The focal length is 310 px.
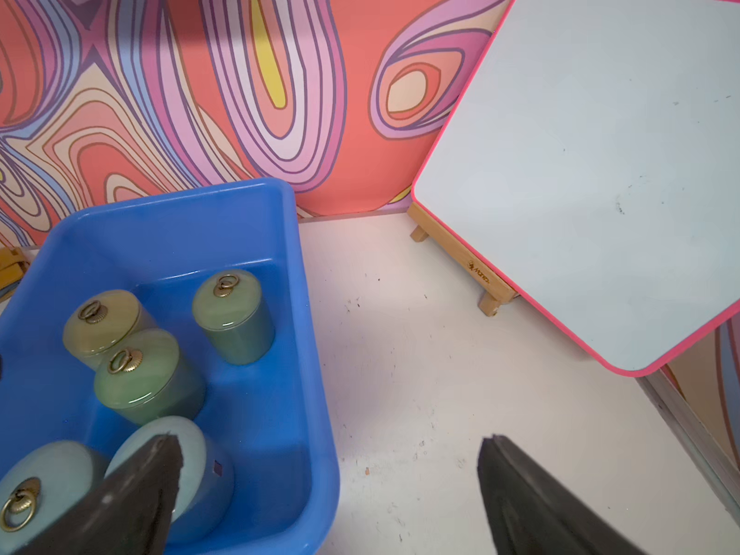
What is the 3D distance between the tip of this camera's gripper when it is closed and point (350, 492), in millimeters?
255

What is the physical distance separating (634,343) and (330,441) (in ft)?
1.01

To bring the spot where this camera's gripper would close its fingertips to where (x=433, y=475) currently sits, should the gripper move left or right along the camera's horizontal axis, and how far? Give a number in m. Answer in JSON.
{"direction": "right", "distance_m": 0.071}

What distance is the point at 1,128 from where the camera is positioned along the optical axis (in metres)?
0.41

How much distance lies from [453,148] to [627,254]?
243 millimetres

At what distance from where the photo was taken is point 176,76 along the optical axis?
41.5cm

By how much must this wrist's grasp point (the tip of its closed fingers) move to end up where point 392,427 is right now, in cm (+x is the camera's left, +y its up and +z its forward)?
(-3.3, -10.2, 24.9)

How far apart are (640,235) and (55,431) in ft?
2.06

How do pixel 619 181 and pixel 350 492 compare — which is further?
pixel 619 181

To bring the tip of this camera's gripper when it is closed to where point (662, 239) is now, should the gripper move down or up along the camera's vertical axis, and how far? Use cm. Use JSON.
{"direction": "up", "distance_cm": 8.3}

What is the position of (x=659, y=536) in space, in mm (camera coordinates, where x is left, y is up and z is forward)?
(-251, -212, 305)

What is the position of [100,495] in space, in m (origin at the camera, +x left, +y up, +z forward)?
(0.060, -0.045, 0.063)

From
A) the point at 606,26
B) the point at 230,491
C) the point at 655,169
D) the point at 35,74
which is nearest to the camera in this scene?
the point at 230,491

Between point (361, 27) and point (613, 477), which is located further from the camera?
point (361, 27)

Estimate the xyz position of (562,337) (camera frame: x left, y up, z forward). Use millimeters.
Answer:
(-243, -72, 430)

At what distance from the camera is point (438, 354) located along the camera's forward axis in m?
0.40

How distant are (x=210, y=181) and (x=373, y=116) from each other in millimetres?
299

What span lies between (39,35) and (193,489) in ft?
1.80

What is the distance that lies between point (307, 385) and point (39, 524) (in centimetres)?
21.3

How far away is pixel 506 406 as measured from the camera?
367 millimetres

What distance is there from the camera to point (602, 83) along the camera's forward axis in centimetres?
34.9

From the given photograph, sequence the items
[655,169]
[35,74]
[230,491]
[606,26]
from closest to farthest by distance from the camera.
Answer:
[230,491] < [655,169] < [606,26] < [35,74]

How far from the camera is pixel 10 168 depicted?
1.468 feet

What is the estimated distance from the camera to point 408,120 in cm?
51.6

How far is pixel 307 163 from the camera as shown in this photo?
20.99 inches

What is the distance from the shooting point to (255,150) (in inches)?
19.76

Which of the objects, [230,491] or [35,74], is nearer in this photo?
[230,491]
